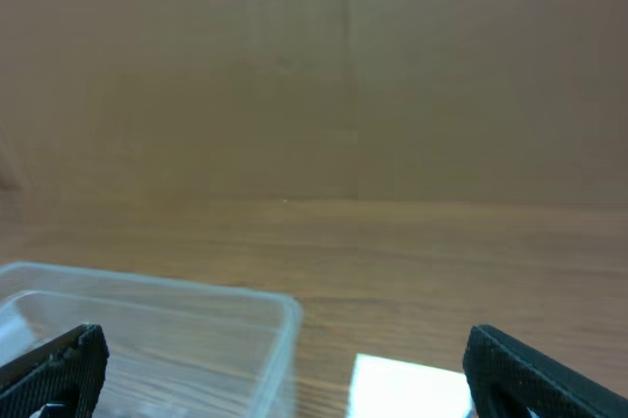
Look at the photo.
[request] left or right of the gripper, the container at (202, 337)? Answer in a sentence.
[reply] I'd say left.
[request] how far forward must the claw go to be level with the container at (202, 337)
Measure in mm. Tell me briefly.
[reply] The container at (202, 337): 199 mm.
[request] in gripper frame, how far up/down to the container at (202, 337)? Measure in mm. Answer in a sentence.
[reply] You'd move 187 mm down.
